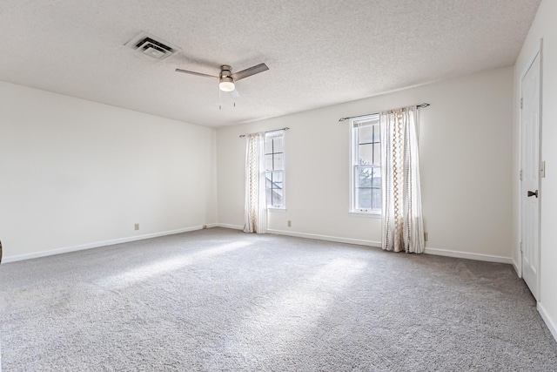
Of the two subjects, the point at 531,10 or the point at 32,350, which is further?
the point at 531,10

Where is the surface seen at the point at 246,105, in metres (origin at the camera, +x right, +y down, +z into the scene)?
(-0.58, -1.46, 4.99)

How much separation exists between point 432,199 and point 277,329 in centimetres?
317

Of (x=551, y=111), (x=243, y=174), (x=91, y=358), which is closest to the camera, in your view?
(x=91, y=358)

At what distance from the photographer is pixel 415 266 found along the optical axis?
11.4 feet

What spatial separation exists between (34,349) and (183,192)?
15.0 feet

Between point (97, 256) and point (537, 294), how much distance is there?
205 inches

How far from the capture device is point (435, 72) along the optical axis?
362 centimetres

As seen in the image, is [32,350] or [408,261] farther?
[408,261]

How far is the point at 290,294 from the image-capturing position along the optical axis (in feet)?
8.71

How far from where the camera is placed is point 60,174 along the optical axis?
4367 millimetres

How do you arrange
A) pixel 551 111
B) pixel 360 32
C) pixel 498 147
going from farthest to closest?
pixel 498 147 → pixel 360 32 → pixel 551 111

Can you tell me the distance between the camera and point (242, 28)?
260cm

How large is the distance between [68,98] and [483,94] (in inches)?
244

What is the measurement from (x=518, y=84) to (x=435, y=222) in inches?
77.4

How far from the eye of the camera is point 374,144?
15.4 feet

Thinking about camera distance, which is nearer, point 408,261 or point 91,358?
point 91,358

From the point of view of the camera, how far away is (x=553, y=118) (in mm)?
1979

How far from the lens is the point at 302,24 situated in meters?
2.55

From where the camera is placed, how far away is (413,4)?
227 cm

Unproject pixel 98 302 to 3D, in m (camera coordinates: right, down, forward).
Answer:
(-1.64, 1.06, 2.49)

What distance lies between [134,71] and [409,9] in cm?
320

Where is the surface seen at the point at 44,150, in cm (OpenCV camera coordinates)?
(-360, -55, 421)
